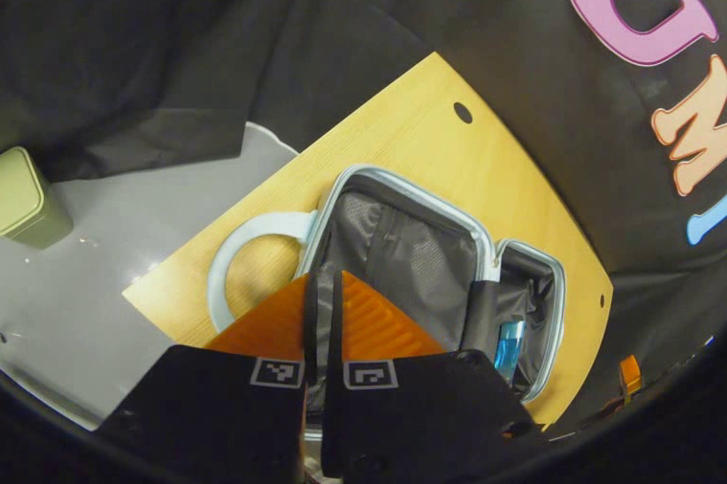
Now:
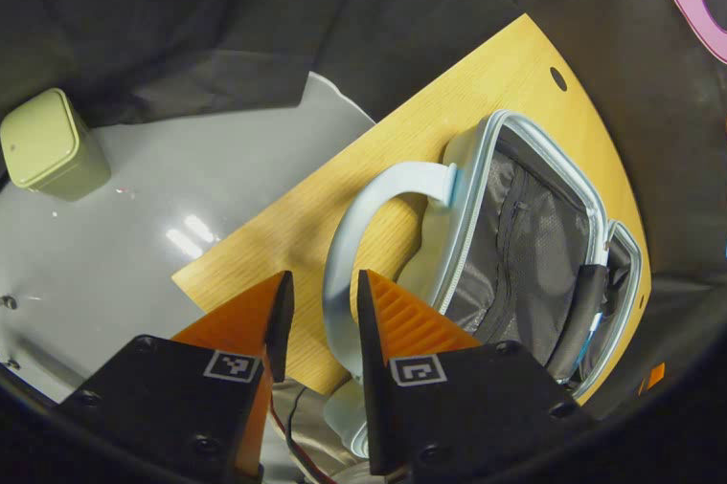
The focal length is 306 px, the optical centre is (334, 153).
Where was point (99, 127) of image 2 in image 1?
[59, 182]
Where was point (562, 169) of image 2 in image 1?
[431, 203]
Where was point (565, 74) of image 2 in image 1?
[473, 106]
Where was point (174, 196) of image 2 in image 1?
[133, 244]
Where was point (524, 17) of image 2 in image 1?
[432, 56]
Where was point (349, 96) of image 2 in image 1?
[287, 143]
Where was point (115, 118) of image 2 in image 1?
[73, 173]
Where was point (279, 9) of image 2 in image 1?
[210, 68]
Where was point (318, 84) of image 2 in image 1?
[257, 134]
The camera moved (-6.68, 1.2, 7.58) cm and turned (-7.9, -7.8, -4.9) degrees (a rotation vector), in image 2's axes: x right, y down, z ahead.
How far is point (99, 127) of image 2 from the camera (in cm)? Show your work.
Same point in image 1: (59, 182)
Lens distortion: too large to triangulate
Estimated depth ≈ 72.3 cm
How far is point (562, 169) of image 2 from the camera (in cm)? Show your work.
Same point in image 1: (431, 203)
Lens distortion: too large to triangulate
Estimated depth ≈ 22.1 cm
